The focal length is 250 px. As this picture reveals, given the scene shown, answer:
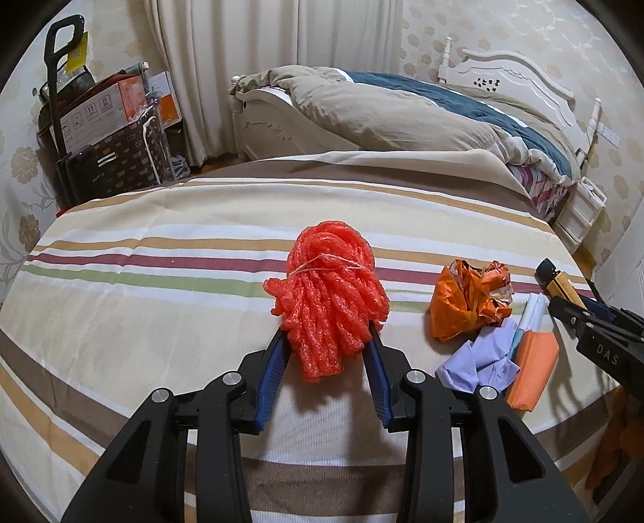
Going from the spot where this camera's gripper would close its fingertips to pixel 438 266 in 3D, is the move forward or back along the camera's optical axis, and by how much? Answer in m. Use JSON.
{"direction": "forward", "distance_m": 0.040}

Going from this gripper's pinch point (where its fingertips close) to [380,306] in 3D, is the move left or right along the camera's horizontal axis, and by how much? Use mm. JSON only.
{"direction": "right", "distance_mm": 25}

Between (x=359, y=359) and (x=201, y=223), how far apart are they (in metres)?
0.169

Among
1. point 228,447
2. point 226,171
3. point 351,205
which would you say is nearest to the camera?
point 228,447

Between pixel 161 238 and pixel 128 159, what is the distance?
30.74 inches

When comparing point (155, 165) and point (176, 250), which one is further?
point (155, 165)

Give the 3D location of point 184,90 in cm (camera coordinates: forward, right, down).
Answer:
(107.5, -88.5, -115.4)

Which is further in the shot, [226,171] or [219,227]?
[226,171]

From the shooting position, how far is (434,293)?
133 millimetres

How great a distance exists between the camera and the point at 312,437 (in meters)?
0.097

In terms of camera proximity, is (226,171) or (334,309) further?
(226,171)

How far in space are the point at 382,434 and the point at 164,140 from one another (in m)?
1.549

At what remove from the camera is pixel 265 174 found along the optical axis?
0.243m

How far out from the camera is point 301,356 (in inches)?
3.71

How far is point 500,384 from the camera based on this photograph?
0.305 feet

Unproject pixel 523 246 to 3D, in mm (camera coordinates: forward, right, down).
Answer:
(195, 208, -26)

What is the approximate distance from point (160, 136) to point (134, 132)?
544mm

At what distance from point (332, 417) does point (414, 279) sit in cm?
10.5

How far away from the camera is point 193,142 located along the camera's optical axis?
1340 millimetres

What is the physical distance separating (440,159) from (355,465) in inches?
11.35

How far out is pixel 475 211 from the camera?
0.737 ft

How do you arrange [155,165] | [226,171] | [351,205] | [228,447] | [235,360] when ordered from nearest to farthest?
1. [228,447]
2. [235,360]
3. [351,205]
4. [226,171]
5. [155,165]

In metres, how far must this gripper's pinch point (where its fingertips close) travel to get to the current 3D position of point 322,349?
0.037

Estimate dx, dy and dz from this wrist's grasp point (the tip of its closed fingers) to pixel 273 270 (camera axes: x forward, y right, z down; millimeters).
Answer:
(33, -33, -35)

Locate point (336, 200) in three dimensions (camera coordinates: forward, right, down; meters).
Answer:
(0.218, 0.012, -0.063)

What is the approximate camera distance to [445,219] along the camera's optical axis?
21.0cm

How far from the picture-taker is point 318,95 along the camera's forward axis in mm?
464
